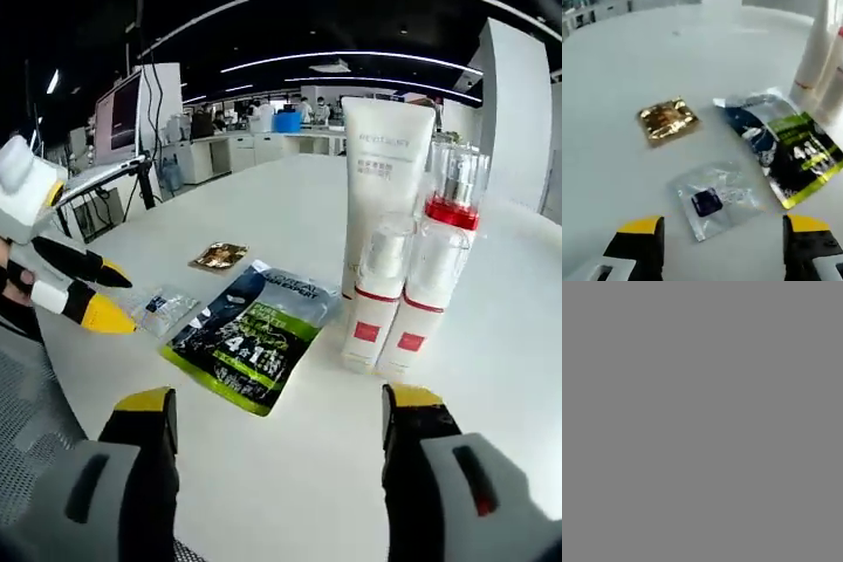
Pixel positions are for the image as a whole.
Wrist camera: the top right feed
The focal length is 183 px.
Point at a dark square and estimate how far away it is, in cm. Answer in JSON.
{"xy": [712, 199], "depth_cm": 15.4}
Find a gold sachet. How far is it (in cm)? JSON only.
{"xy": [668, 119], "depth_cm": 21.2}
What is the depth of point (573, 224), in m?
0.119
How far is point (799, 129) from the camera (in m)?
0.211
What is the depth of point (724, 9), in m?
0.725
